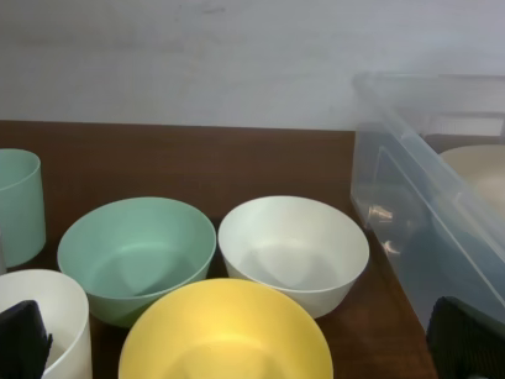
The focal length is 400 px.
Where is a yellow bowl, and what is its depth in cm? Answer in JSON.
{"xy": [225, 343], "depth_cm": 28.3}
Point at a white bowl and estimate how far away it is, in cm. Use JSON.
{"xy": [294, 246], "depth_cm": 37.9}
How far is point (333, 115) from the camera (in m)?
0.619
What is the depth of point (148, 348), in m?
0.249
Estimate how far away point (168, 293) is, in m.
0.265
